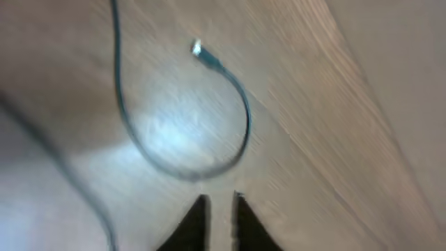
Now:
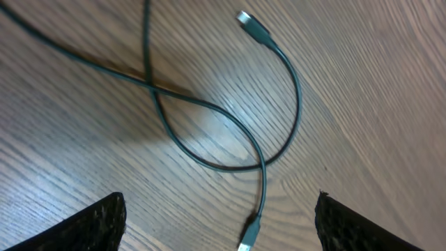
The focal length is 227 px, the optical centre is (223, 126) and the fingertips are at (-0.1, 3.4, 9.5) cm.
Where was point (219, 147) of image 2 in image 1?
[189, 158]
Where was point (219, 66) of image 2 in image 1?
[182, 91]
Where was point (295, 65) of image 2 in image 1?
[242, 83]
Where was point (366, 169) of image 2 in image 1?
[308, 159]
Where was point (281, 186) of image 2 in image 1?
[245, 182]
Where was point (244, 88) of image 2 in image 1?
[205, 107]
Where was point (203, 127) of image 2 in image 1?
[173, 142]
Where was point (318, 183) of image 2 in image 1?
[272, 176]
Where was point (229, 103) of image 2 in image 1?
[194, 121]
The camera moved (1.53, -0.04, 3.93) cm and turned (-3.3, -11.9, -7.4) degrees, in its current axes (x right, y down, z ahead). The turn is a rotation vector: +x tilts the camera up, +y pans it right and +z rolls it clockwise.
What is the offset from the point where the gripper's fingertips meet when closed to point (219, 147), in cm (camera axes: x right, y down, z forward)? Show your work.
In image 1: (189, 158)
Lens distortion: small
With the camera's turn undone = (189, 158) rotated by (3.3, 11.9, 7.4) degrees = (233, 143)
Disparity in x = 233 - 219 = 14 px
Pixels from centre = 233 - 223 = 10 px
Depth = (focal length · move right - pixels from centre · move ahead) / disparity = (227 · 1.53 - 10 · 3.93) / 14 = (347.31 - 39.3) / 14 = 308.01 / 14 = 22.0 cm
Right of the camera = (x - centre x) · depth / focal length = (219 - 223) · 22.0 / 227 = -0.4 cm
Down from the camera = (y - centre y) · depth / focal length = (147 - 126) · 22.0 / 227 = 2.0 cm
Offset = (right, down, depth) - fingertips = (-0.4, 2.0, 22.0) - (-0.1, 3.4, 9.5) = (-0.3, -1.4, 12.5) cm
Would closing now pinch that exact spot? no
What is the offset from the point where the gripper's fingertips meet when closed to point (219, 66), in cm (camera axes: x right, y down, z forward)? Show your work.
In image 1: (182, 91)
Lens distortion: small
With the camera's turn undone = (182, 91) rotated by (3.3, 11.9, 7.4) degrees = (235, 76)
Disparity in x = 235 - 219 = 16 px
Pixels from centre = 235 - 223 = 12 px
Depth = (focal length · move right - pixels from centre · move ahead) / disparity = (227 · 1.53 - 12 · 3.93) / 16 = (347.31 - 47.16) / 16 = 300.15 / 16 = 18.8 cm
Right of the camera = (x - centre x) · depth / focal length = (219 - 223) · 18.8 / 227 = -0.3 cm
Down from the camera = (y - centre y) · depth / focal length = (66 - 126) · 18.8 / 227 = -5.0 cm
Offset = (right, down, depth) - fingertips = (-0.3, -5.0, 18.8) - (-0.1, 3.4, 9.5) = (-0.2, -8.4, 9.3) cm
Would closing now pinch that exact spot? no
